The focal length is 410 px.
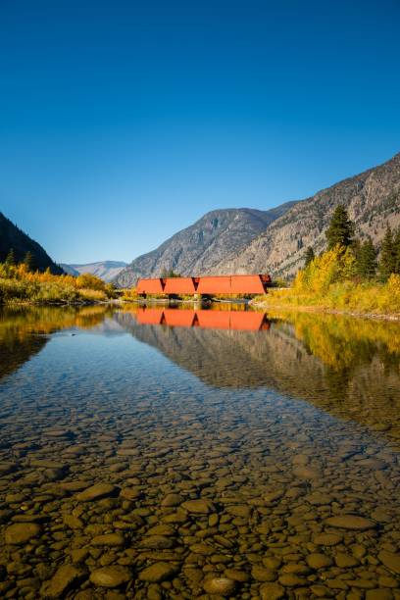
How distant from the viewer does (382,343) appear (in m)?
23.2

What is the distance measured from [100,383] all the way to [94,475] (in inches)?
268

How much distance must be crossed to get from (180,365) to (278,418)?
7478 mm

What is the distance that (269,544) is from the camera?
5.08 m

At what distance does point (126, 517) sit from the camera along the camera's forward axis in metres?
5.64

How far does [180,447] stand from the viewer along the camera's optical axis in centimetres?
815

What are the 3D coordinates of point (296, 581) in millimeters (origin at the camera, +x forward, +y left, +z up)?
(4434, -1041, -3038)

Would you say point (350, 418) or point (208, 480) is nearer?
point (208, 480)

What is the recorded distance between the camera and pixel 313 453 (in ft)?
26.2

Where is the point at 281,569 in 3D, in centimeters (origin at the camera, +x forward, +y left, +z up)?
(463, -92, -303)

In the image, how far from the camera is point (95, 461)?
7453 millimetres

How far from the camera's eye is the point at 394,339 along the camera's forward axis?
81.9 feet

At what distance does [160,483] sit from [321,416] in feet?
17.2

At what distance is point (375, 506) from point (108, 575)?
154 inches

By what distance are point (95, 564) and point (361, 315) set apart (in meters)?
45.4

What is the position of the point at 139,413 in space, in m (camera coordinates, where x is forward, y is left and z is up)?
(10.37, 1.52, -2.85)

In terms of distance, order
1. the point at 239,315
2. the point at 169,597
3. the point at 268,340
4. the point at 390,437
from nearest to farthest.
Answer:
the point at 169,597 < the point at 390,437 < the point at 268,340 < the point at 239,315

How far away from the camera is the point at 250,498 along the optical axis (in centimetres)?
619

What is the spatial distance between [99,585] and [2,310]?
53.9 meters

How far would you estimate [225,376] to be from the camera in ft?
48.6

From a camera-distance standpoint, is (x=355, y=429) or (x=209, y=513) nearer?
(x=209, y=513)

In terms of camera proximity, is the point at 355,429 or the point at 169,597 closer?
the point at 169,597

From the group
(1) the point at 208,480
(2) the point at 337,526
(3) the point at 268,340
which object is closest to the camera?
(2) the point at 337,526
